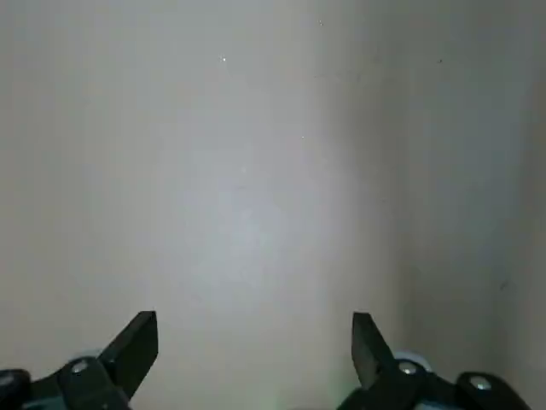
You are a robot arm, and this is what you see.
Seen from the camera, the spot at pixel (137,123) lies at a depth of 55.4 cm.
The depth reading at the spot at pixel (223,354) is 64.6 cm.
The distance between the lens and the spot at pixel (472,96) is 51.0 cm.
